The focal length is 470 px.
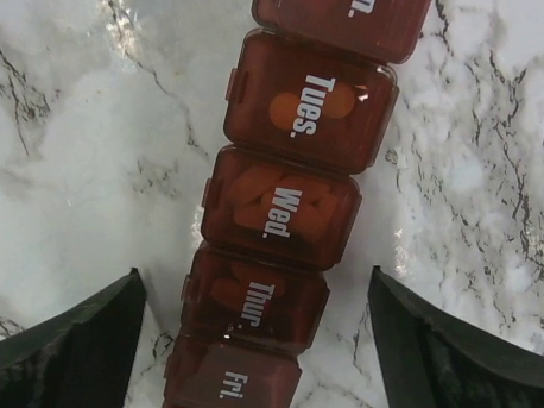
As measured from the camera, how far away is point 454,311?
0.157m

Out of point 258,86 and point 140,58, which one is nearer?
point 258,86

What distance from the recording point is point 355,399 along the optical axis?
0.170 m

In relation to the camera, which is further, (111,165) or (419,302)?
(111,165)

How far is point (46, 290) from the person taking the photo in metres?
0.159

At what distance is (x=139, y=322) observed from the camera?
0.468 feet

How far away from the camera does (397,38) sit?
0.345 feet

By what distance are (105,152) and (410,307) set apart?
99 mm

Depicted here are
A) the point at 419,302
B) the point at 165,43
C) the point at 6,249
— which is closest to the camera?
the point at 419,302

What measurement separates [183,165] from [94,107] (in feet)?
0.102

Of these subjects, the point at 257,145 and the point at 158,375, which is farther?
the point at 158,375

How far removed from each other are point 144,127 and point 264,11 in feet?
0.176

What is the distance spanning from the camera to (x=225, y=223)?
0.124 meters

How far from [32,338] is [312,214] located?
0.233 feet

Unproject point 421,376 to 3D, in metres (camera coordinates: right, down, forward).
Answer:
(0.032, 0.037, 0.097)

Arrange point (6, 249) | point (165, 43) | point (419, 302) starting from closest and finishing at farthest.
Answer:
1. point (419, 302)
2. point (165, 43)
3. point (6, 249)

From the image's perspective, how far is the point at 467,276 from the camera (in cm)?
15.3

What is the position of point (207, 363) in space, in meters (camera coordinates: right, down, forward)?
(-0.019, 0.048, 0.138)

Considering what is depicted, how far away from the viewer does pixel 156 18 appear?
0.132 meters

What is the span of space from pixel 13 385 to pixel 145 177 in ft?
0.266

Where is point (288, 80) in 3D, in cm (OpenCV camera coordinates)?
(0.4, -3.0, 11.3)

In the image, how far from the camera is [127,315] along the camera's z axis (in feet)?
0.434

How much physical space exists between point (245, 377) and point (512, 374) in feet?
0.289
